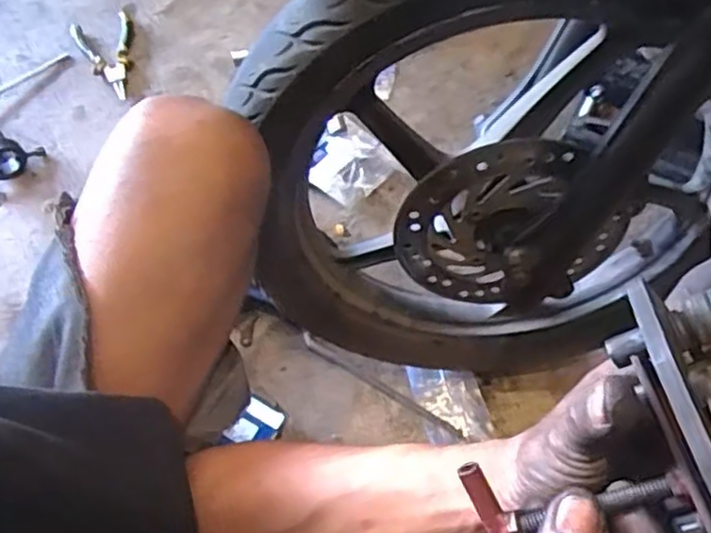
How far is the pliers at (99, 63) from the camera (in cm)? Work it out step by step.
Edges: (122, 9), (122, 101)
True size parallel to the image plane ≈ 13.2 cm
Size in pixels = 101 − 9 = 92 px
Focal length ≈ 700 px
Distance from the camera = focal length × true size / size in pixels = 700 × 13.2 / 92 = 100.4 cm
